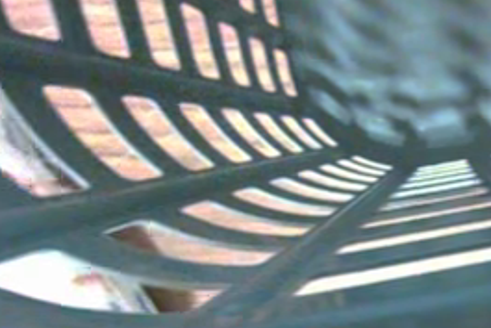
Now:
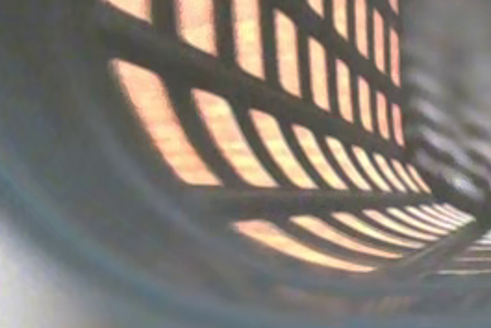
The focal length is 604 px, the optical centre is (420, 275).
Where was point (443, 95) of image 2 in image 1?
[355, 9]
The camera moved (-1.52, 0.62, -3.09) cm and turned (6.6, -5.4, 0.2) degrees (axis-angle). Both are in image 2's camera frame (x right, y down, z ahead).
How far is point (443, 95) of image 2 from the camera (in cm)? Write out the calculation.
Match in image 1: (355, 9)
Lens distortion: small
With the camera's turn undone = (355, 9) rotated by (-6.6, 5.4, -0.2) degrees = (413, 90)
Shift in x = 413 - 443 = -30 px
Pixels from centre = 413 - 420 = -7 px
Depth = (focal length * move right - pixels from centre * move ahead) / shift = (604 * (-1.52) - (-7) * (-3.09)) / (-30) = (-918.08 - 21.63) / (-30) = -939.71 / (-30) = 31.3 cm
